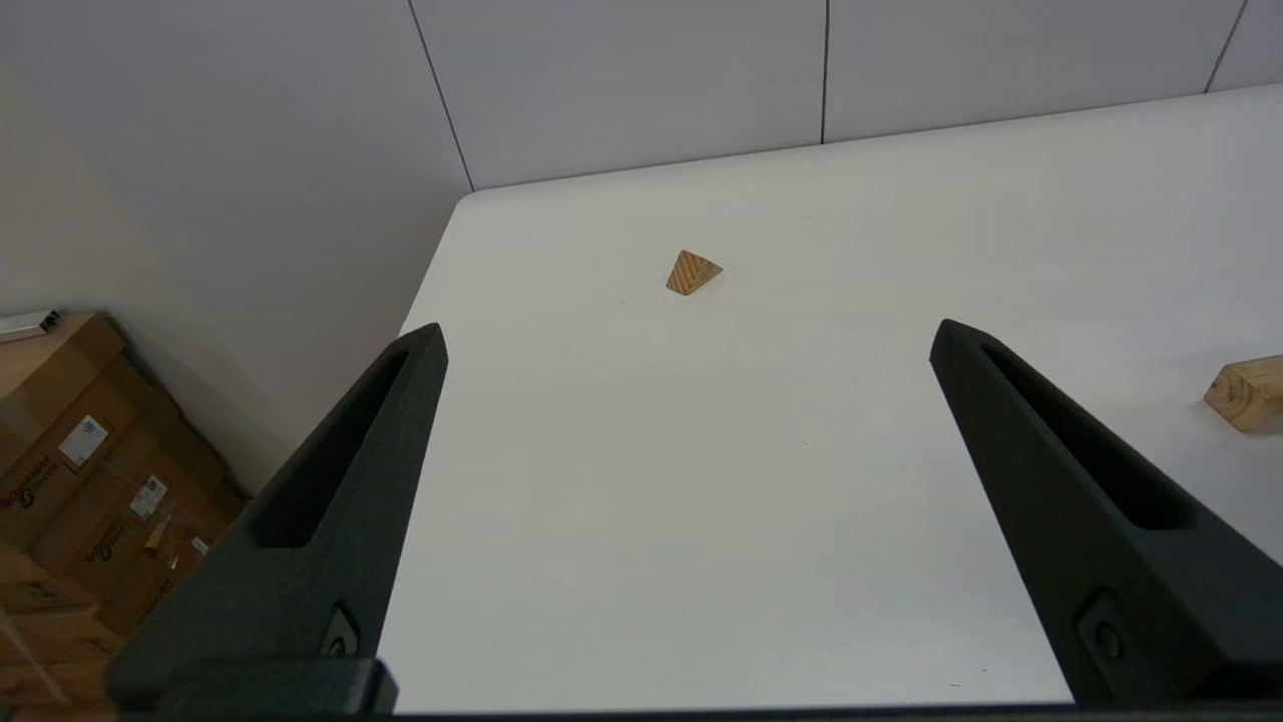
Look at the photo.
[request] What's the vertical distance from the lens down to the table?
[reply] About 0.319 m.
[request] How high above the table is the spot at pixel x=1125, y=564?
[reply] About 0.249 m.
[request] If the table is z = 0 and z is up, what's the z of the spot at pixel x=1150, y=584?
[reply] About 0.251 m.
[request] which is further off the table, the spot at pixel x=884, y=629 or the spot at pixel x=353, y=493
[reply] The spot at pixel x=353, y=493.
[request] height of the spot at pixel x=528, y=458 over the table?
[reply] About 0.000 m.
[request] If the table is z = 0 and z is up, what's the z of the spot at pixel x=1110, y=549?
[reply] About 0.248 m.
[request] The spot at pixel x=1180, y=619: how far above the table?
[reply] About 0.252 m.
